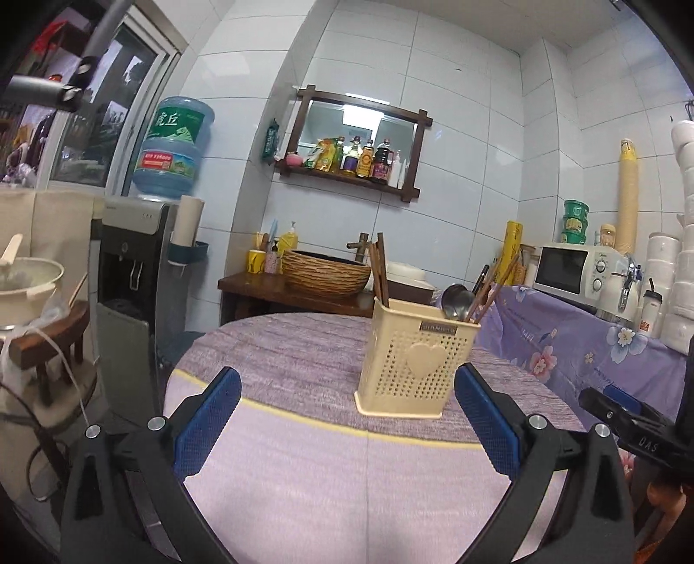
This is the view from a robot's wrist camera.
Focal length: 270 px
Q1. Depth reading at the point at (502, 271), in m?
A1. Approximately 1.25 m.

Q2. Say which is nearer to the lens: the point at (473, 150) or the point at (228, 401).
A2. The point at (228, 401).

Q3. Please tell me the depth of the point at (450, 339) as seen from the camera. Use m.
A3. Approximately 0.32 m.

